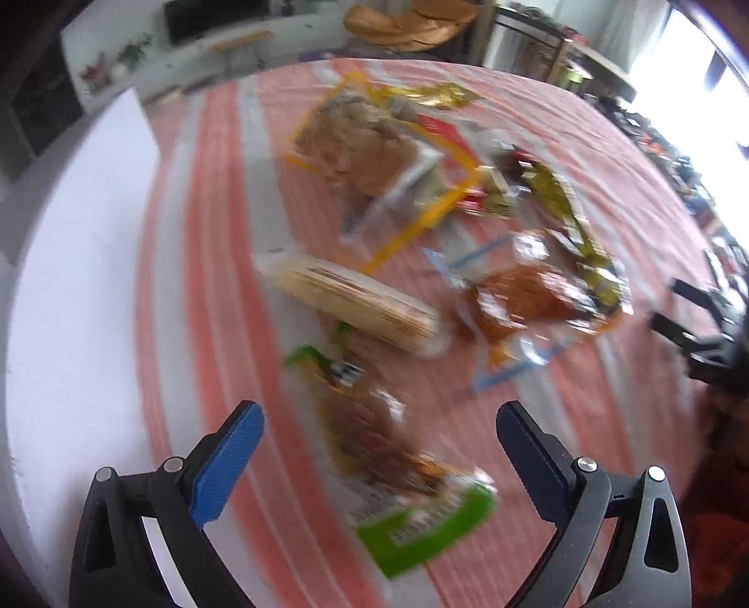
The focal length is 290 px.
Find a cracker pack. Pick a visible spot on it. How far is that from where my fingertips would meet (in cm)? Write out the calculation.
Where the fingertips would meet: pixel (377, 395), depth ≈ 13.1 cm
Cracker pack: pixel (356, 304), depth ≈ 13.4 cm
Ahead = object depth - fingertip depth = 13.4 - 13.1 = 0.3 cm
Right of the fingertips ≈ -1.0 cm
Down from the fingertips ≈ -4.2 cm
Total distance = √(ahead² + right² + down²) = √(0.3² + (-1.0)² + (-4.2)²) = 4.3 cm
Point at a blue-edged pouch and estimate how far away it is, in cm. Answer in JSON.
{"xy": [519, 299], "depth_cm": 15.0}
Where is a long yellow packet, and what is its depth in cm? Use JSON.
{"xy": [571, 220], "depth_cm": 19.0}
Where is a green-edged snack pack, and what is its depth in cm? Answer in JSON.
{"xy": [388, 449], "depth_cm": 11.2}
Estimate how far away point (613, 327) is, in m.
0.17
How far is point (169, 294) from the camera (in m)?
0.15
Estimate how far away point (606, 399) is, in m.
0.14
